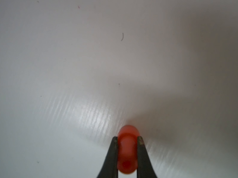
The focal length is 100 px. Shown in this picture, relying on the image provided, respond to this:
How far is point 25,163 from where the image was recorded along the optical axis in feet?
0.405

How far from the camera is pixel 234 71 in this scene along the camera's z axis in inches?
3.59

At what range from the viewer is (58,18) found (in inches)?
4.14

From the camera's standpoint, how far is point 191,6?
9.1 centimetres

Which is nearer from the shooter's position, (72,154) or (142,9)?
(142,9)

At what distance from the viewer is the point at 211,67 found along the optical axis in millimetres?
94

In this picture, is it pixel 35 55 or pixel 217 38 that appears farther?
pixel 35 55

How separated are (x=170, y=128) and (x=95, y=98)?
0.085 meters

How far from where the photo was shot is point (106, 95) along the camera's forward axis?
0.107 metres

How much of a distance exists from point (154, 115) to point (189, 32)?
0.086 metres

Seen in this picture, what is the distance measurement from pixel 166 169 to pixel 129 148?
2.65 inches

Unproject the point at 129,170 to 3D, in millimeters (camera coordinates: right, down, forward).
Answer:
(7, 47, 62)

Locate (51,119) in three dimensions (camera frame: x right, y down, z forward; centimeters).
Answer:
(-7.3, 3.0, 11.5)

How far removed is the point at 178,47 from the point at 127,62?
0.053 metres

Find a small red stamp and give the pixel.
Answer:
(127, 152)

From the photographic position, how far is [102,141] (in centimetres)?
11.2

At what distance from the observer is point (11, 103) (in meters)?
0.119
